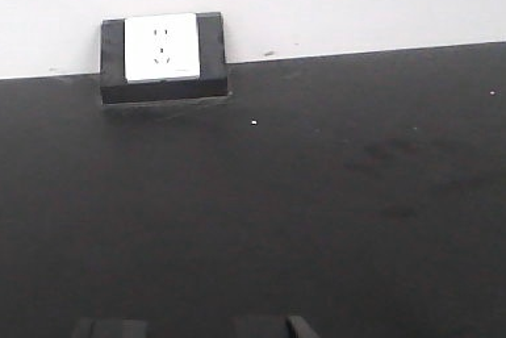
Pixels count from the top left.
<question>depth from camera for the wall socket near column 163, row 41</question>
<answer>75.4 centimeters</answer>
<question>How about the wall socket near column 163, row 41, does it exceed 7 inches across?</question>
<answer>nope</answer>
